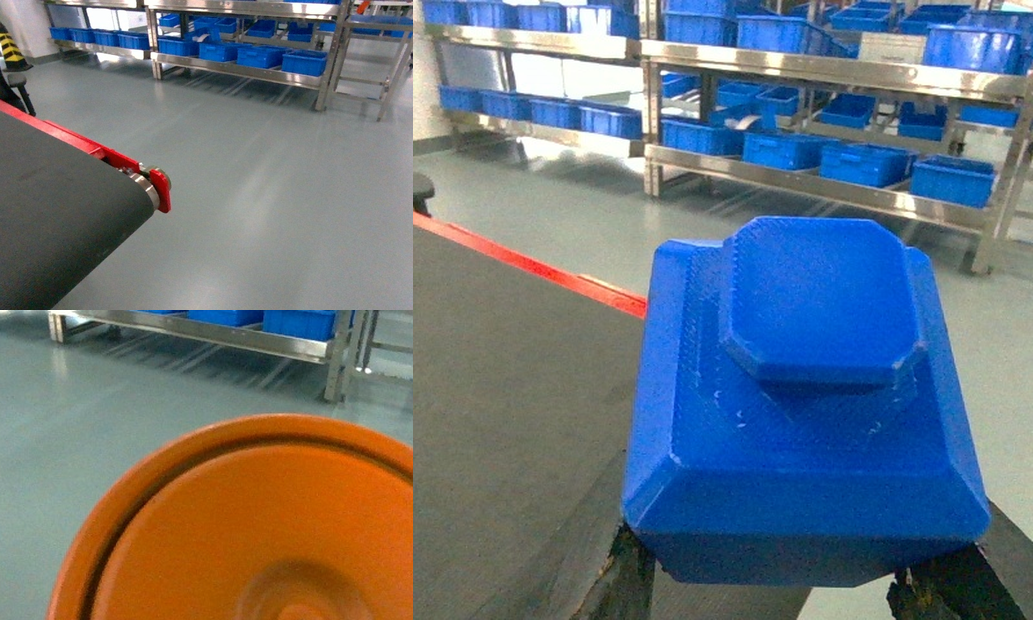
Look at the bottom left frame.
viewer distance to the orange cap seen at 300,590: 0.124 m
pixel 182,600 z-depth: 0.119 m
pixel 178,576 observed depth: 0.120 m
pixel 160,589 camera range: 0.118 m
